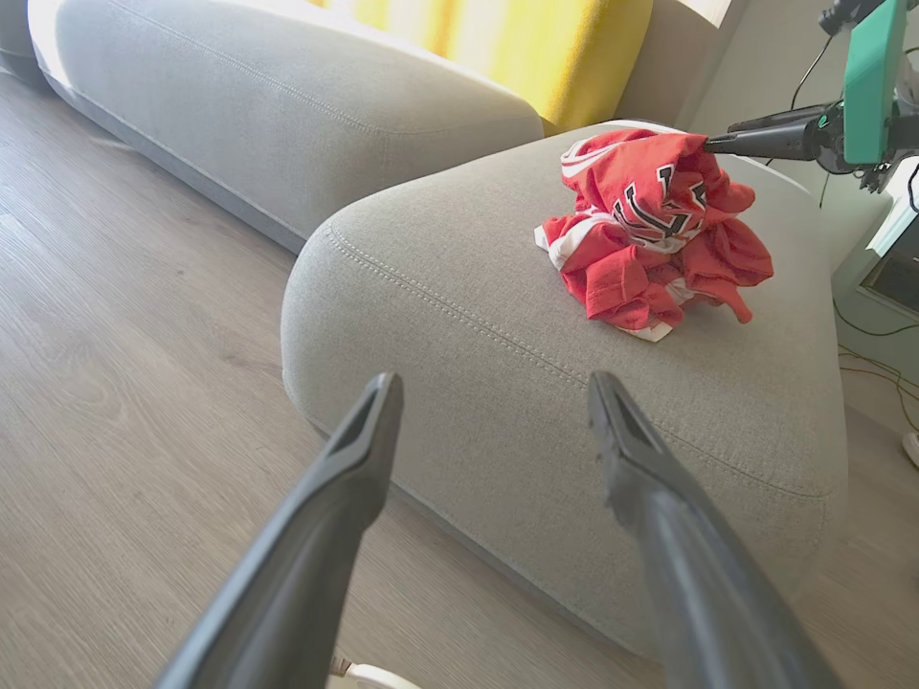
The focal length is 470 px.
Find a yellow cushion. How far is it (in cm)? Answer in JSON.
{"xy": [549, 48], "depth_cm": 102.1}
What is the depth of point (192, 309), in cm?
76.2
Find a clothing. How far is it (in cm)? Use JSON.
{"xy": [655, 231], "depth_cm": 36.4}
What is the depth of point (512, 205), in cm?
51.0
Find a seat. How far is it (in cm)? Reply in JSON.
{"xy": [473, 288], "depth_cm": 40.9}
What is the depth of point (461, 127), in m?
0.791
